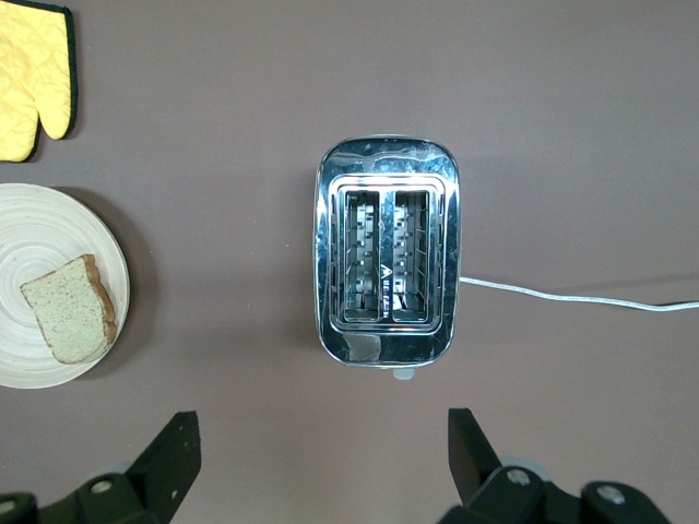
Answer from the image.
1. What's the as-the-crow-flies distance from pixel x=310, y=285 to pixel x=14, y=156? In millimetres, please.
478 millimetres
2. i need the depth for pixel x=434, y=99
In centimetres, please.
59.8 centimetres
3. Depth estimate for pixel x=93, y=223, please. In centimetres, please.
60.8 centimetres
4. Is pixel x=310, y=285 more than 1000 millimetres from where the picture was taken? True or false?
False
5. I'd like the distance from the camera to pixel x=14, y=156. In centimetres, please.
62.1 centimetres
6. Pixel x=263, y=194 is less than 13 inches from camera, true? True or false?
False
